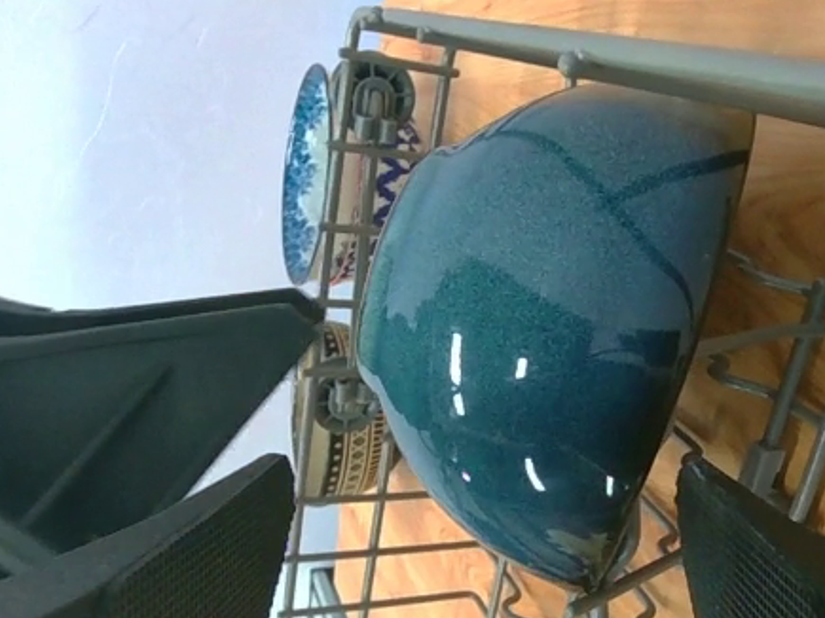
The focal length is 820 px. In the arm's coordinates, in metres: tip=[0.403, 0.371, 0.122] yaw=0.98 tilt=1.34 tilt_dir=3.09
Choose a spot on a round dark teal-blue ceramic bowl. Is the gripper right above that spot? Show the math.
Round dark teal-blue ceramic bowl: at (560, 218)
Where the gripper would land: (537, 472)
Gap right in the picture ≈ 0.010 m
Gap up in the picture ≈ 0.046 m
Picture right, in the arm's axes = (cos(yaw), sin(yaw)) = (cos(0.98), sin(0.98)) = (0.557, 0.830)
Picture up, in the arm's axes = (-sin(yaw), cos(yaw)) = (-0.830, 0.557)
Move = gap right · picture right + gap up · picture up = 0.010 · (0.557, 0.830) + 0.046 · (-0.830, 0.557) = (-0.033, 0.034) m
Goal = tip + move = (0.403, 0.371) + (-0.033, 0.034) = (0.370, 0.405) m
Distance to move = √((-0.033)² + 0.034²) = 0.047 m
Lined up (within 0.02 m)? 0.047 ≥ 0.02, so no
